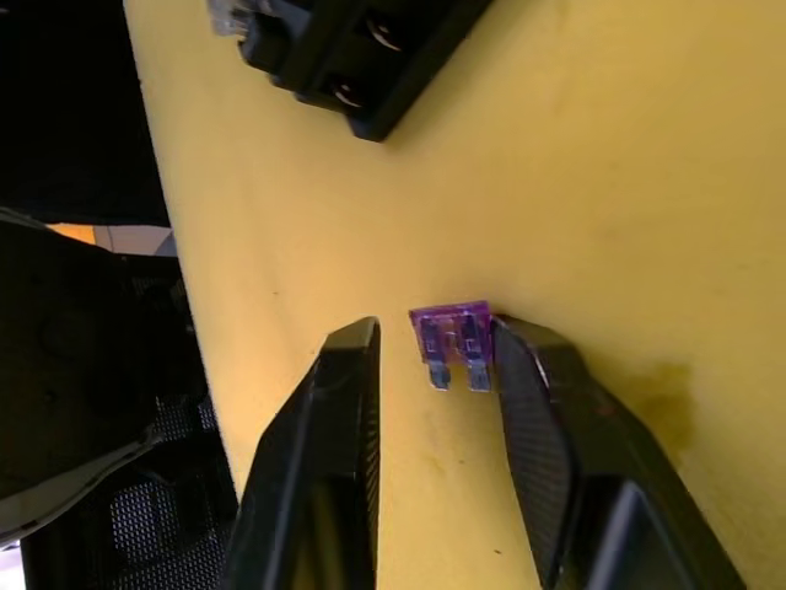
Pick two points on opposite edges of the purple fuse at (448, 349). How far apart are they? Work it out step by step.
True size ~ 1.5 cm
Opposite edges: (421, 352), (491, 345)
Apparent size = sqrt((491 - 421)**2 + (352 - 345)**2) = 70 px
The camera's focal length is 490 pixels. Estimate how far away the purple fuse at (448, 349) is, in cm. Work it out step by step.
Depth = focal length * true size / apparent size = 490 * 1.5 / 70 = 10.5 cm
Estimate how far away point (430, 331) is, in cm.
10.1
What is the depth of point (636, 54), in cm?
7.4
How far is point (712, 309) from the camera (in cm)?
7.0
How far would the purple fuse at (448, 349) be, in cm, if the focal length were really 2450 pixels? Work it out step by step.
Depth = focal length * true size / apparent size = 2450 * 1.5 / 70 = 52.5 cm
